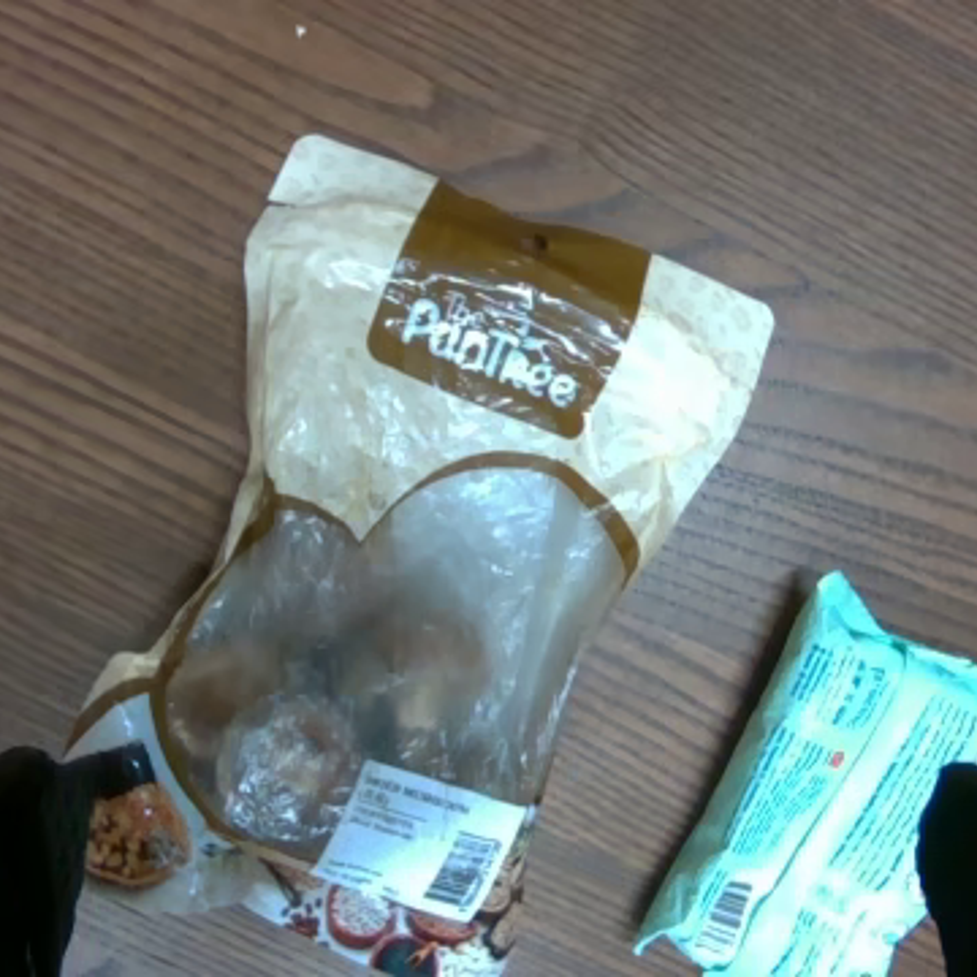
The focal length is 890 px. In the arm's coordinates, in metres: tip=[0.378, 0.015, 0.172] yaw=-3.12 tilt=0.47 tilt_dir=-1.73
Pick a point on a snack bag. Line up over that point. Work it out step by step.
Snack bag: at (506, 367)
Going straight down, the gripper lands at: (440, 616)
Error right in the picture: about 0.019 m
Error up in the picture: about 0.070 m
Picture right, in the arm's axes = (cos(yaw), sin(yaw)) = (cos(-3.12), sin(-3.12)) = (-1.000, -0.022)
Picture up, in the arm's axes = (-sin(yaw), cos(yaw)) = (0.022, -1.000)
Move = error right * picture right + error up * picture up = 0.019 * (-1.000, -0.022) + 0.070 * (0.022, -1.000) = (-0.017, -0.070) m
Goal = tip + move = (0.378, 0.015) + (-0.017, -0.070) = (0.361, -0.055) m
Distance to move = sqrt((-0.017)^2 + (-0.070)^2) = 0.072 m
Already lined up (within 0.02 m)? 0.072 >= 0.02, so no
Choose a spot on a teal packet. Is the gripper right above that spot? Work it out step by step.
Teal packet: at (791, 899)
Going straight down, the gripper lands at: (440, 616)
Error right in the picture: about 0.106 m
Error up in the picture: about -0.087 m
Picture right, in the arm's axes = (cos(yaw), sin(yaw)) = (cos(-3.12), sin(-3.12)) = (-1.000, -0.022)
Picture up, in the arm's axes = (-sin(yaw), cos(yaw)) = (0.022, -1.000)
Move = error right * picture right + error up * picture up = 0.106 * (-1.000, -0.022) + (-0.087) * (0.022, -1.000) = (-0.108, 0.085) m
Goal = tip + move = (0.378, 0.015) + (-0.108, 0.085) = (0.270, 0.100) m
Distance to move = sqrt((-0.108)^2 + 0.085^2) = 0.137 m
Lined up (within 0.02 m)? 0.137 >= 0.02, so no
